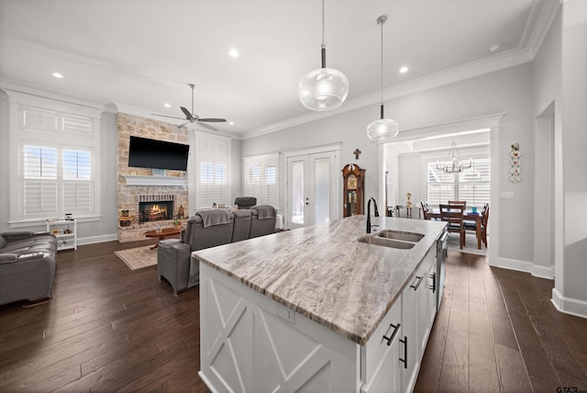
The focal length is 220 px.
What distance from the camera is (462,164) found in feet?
21.0

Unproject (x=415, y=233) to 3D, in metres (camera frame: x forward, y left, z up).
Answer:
(2.17, -1.22, -0.37)

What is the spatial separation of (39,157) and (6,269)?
3519 millimetres

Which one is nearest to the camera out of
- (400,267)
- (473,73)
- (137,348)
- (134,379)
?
(400,267)

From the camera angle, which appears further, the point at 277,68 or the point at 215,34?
the point at 277,68

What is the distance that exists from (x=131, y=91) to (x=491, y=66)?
6.68 m

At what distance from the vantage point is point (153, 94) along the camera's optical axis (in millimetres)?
4750

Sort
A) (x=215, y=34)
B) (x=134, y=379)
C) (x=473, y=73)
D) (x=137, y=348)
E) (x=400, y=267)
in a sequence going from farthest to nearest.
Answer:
(x=473, y=73) > (x=215, y=34) > (x=137, y=348) > (x=134, y=379) > (x=400, y=267)

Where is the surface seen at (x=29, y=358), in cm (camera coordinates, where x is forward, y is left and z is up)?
(167, 202, -124)

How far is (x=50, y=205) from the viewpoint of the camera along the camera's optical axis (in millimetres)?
4629

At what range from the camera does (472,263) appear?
3.73 meters

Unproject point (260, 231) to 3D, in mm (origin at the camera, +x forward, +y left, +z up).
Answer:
(3961, 592, -642)

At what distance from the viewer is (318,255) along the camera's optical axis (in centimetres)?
148

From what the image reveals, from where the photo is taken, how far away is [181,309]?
92.7 inches

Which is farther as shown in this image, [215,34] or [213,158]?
[213,158]

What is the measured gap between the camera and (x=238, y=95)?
4812 millimetres

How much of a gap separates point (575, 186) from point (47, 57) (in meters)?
7.16

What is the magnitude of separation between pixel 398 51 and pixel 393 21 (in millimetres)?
690

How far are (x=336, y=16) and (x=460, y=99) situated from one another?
2.67m

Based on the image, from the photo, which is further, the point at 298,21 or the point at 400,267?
the point at 298,21

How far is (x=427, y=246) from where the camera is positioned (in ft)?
5.33

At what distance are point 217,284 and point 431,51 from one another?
420 cm

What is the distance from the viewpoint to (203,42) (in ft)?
10.2
